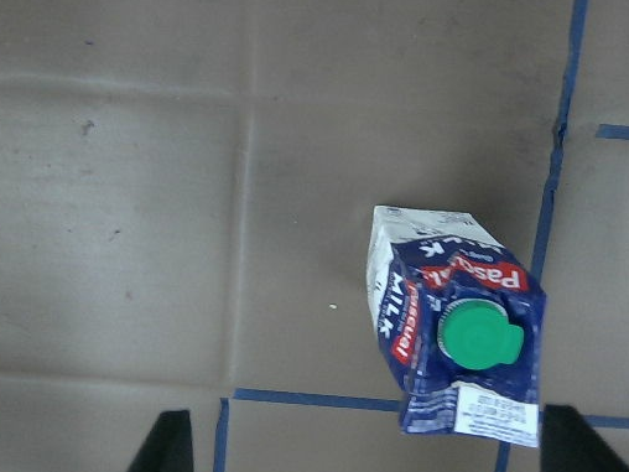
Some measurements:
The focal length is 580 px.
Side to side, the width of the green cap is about 38 millimetres.
